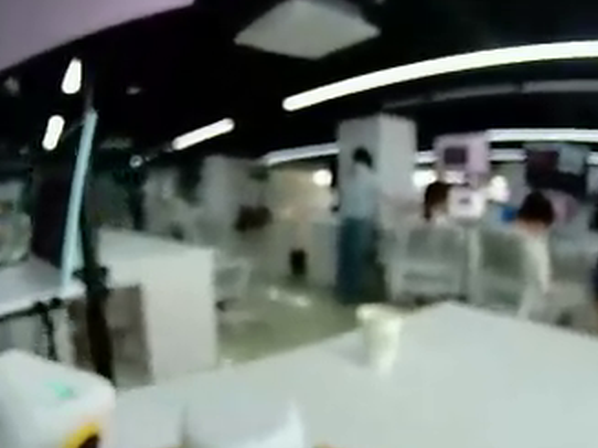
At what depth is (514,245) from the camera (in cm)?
206.3

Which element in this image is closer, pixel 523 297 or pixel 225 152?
pixel 523 297

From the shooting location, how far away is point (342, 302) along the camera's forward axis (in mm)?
3483

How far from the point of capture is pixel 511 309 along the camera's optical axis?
2071mm

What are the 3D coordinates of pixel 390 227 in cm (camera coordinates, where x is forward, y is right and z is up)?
(305.6, 73.1, -1.7)

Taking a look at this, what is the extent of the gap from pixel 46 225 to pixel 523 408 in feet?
2.54

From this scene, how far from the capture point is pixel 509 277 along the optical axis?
2099 mm

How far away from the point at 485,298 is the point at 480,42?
2606mm

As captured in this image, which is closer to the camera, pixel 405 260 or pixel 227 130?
pixel 405 260

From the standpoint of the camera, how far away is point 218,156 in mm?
5035

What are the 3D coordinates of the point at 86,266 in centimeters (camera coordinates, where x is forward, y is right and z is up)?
(59.9, -36.5, -6.6)

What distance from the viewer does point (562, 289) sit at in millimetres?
1954

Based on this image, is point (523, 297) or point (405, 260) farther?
point (405, 260)

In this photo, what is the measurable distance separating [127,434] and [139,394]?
10.3 centimetres

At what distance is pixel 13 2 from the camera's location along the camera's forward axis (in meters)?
0.47

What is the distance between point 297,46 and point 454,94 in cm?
218.2

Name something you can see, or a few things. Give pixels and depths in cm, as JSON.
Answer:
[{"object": "white cap", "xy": [242, 437], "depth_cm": 9.1}]

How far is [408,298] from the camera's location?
2776 mm
